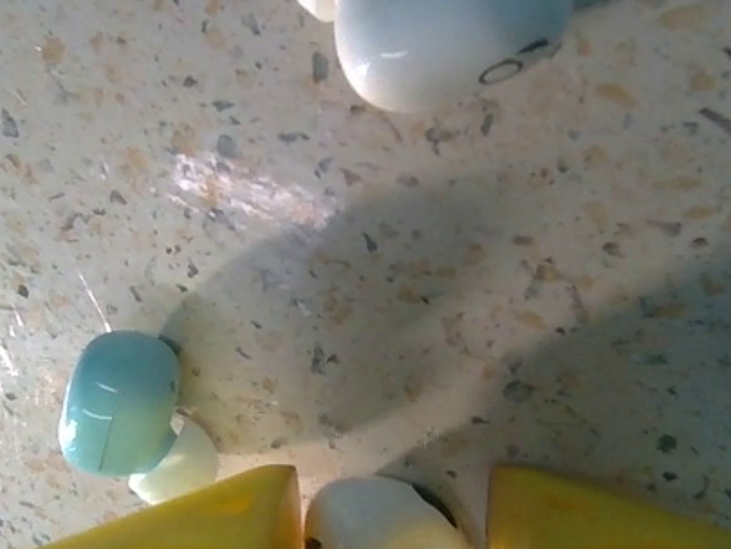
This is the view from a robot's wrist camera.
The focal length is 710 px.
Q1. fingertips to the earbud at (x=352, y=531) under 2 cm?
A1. Yes

